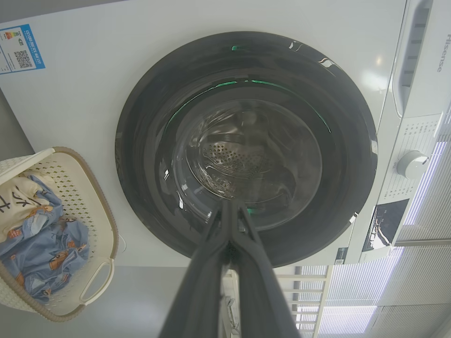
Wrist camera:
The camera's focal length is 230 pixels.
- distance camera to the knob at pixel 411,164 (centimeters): 43.6
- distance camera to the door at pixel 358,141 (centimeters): 38.9
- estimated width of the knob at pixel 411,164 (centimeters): 5.2
